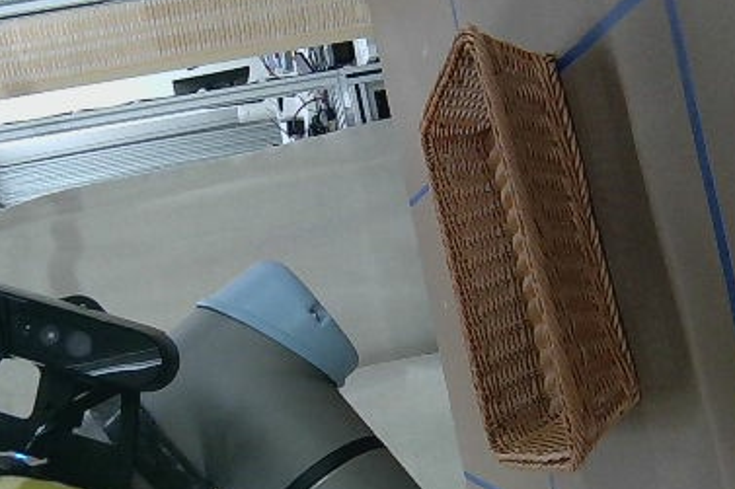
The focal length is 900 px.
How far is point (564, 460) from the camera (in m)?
0.650
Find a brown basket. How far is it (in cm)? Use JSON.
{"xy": [562, 347], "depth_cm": 62.5}
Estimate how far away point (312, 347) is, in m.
0.433
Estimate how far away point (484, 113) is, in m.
0.820
